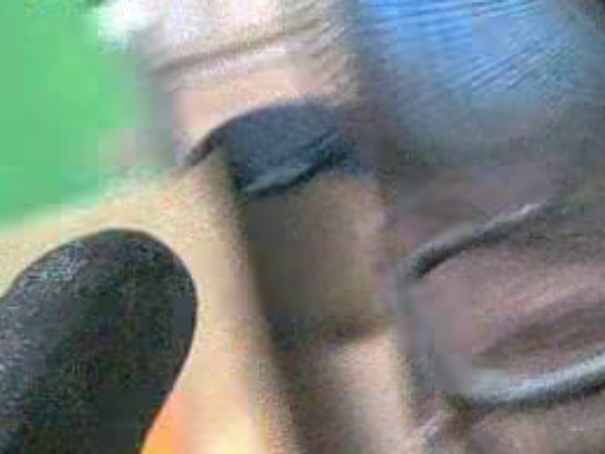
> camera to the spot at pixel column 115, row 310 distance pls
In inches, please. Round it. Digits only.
3
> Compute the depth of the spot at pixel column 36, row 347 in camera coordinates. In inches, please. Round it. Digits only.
3
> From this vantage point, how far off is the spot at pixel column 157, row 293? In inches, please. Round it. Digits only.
4
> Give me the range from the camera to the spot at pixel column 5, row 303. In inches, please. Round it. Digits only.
3
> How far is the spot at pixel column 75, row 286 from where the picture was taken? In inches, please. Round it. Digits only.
3
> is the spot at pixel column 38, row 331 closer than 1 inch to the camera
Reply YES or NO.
NO
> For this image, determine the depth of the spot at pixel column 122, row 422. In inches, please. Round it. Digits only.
3
